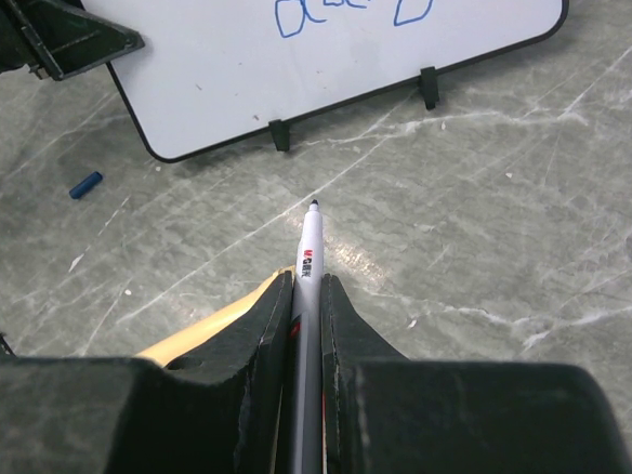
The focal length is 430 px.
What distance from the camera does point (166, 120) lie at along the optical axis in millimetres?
433

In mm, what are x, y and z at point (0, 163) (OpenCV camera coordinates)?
(-428, -99, 577)

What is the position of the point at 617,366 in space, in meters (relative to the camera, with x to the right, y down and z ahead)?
(0.215, 0.092, 0.297)

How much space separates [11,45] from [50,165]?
7.49 inches

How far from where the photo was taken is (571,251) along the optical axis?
32.9cm

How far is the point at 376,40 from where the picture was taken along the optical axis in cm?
38.3

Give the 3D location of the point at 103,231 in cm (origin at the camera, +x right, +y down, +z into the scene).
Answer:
(-24.1, -0.7, 48.3)

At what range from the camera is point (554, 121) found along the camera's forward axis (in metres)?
0.37

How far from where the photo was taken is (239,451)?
6.5 centimetres

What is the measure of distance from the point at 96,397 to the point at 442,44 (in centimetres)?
41.4

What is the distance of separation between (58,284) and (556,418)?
543mm

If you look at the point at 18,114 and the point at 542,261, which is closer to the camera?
the point at 542,261

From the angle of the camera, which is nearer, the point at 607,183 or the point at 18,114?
the point at 607,183

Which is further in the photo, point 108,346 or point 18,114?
point 18,114

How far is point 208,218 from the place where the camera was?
1.457ft

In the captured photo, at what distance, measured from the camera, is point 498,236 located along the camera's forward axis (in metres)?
0.35

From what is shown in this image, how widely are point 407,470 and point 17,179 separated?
2.185 feet

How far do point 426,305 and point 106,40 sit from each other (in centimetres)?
37.3

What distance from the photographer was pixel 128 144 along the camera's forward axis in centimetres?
51.5

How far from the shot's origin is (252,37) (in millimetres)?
393

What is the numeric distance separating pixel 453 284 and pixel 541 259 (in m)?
0.07

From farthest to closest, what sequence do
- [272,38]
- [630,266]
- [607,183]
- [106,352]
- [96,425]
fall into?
[106,352]
[272,38]
[607,183]
[630,266]
[96,425]

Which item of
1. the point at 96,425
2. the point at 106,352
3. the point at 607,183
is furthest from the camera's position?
the point at 106,352
